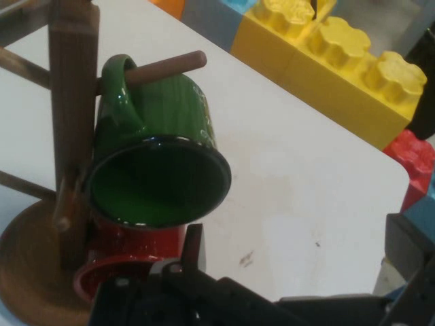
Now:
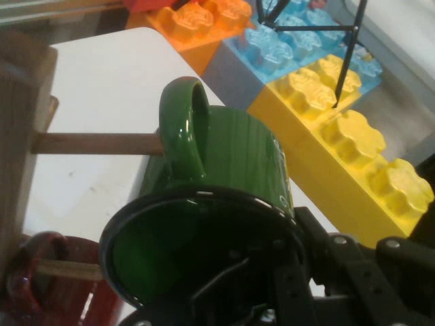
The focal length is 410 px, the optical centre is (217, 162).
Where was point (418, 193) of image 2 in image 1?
[411, 78]
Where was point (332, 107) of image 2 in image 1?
[312, 19]
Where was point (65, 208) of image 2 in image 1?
hidden
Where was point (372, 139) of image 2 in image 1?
[357, 39]
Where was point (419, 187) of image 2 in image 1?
[411, 72]
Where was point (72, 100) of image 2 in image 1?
hidden
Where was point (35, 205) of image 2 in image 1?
hidden
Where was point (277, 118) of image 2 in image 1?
[263, 44]
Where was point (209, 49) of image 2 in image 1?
out of view
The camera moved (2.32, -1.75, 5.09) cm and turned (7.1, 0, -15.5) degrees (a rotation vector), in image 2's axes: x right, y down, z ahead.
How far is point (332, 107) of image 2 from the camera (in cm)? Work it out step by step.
Same point in image 1: (312, 19)
Lens distortion: small
Corrected for the turn = (312, 19) rotated by (-7.1, 0, 15.5) degrees = (336, 103)
Parallax in x = 336 - 332 = 4 px, too small to triangulate
Depth ≈ 99.5 cm
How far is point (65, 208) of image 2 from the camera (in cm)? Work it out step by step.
Same point in image 1: hidden, so can't triangulate
Depth ≈ 45.7 cm
